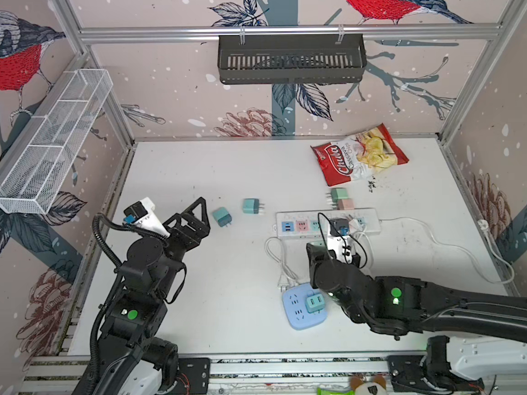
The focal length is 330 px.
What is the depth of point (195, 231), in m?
0.67
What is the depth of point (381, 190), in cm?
108.6
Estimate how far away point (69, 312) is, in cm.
89.7
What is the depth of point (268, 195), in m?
1.08
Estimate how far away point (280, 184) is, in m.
1.11
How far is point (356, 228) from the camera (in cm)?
94.9
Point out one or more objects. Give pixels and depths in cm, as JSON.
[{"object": "red cassava chips bag", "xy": [362, 154], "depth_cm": 110.5}]
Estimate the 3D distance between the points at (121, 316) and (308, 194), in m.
0.67
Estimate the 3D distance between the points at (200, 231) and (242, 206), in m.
0.38
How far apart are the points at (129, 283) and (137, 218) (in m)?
0.12
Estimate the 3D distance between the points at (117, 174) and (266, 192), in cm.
55.6
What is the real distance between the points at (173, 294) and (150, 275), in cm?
11.3
